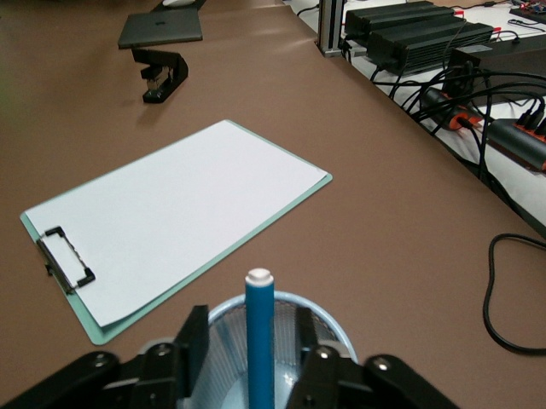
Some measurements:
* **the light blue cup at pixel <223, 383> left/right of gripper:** Left.
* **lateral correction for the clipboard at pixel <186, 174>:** Left.
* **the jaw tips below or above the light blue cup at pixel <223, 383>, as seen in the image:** Above.
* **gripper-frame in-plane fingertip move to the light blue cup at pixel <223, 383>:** Left by 2.0 centimetres / down by 5.0 centimetres.
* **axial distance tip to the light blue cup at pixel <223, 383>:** 2.7 centimetres.
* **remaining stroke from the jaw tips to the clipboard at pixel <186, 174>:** 27.8 centimetres.
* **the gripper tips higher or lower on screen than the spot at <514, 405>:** Higher.
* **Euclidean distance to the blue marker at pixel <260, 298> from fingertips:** 1.4 centimetres.
